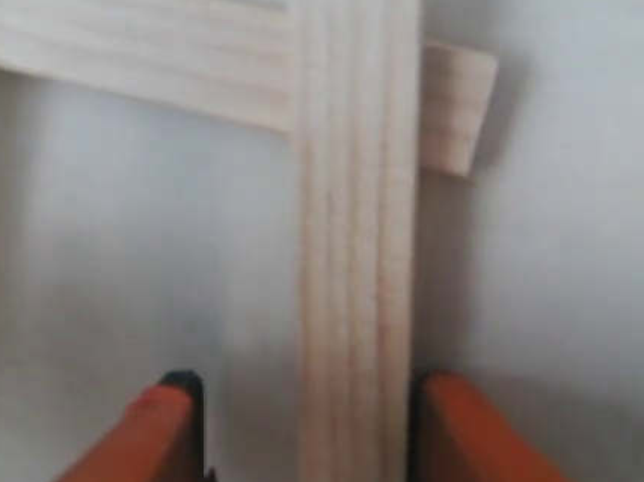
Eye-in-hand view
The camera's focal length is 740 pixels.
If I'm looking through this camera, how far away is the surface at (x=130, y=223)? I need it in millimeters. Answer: Somewhere near 127 mm.
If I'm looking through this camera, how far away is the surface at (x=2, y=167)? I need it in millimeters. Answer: Somewhere near 129 mm.
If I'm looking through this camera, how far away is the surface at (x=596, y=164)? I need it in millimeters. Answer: Somewhere near 108 mm.
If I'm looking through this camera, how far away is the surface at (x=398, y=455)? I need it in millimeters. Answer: Somewhere near 111 mm.
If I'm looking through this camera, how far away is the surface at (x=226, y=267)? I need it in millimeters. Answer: Somewhere near 125 mm.
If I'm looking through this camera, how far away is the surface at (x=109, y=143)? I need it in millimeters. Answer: Somewhere near 123 mm.
